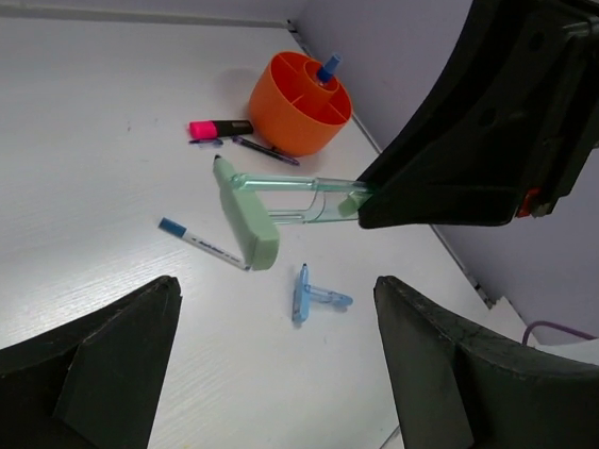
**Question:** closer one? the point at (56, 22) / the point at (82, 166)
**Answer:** point at (82, 166)

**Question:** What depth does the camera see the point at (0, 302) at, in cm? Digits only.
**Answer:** 36.2

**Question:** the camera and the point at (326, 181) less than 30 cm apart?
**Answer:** yes

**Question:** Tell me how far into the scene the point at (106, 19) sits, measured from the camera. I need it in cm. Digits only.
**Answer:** 62.2

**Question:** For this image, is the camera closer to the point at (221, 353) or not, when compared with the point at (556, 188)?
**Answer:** no

